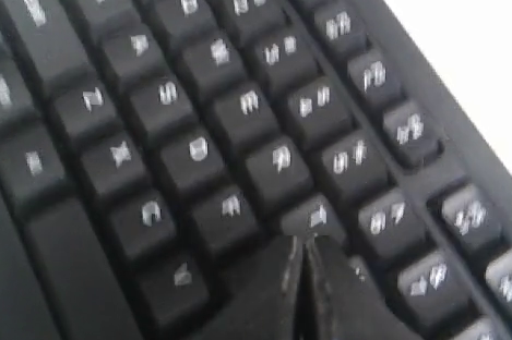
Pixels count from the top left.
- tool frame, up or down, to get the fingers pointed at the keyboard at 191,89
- up
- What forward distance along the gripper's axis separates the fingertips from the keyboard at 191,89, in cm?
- approximately 5.3 centimetres
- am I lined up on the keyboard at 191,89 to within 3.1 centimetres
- no
